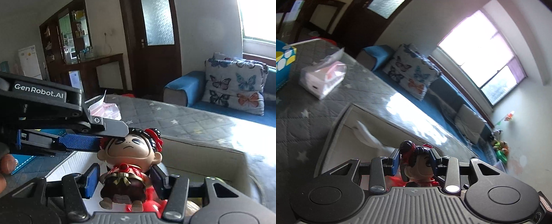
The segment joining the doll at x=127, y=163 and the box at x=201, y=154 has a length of 0.20m.
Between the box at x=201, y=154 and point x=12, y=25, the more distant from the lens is point x=12, y=25.
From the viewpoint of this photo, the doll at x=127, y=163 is 0.13m away.
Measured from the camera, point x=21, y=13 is 2.89m away.
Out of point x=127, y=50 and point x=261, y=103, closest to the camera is point x=261, y=103.
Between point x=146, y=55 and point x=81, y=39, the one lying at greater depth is point x=81, y=39.
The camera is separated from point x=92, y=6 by 2.37m.
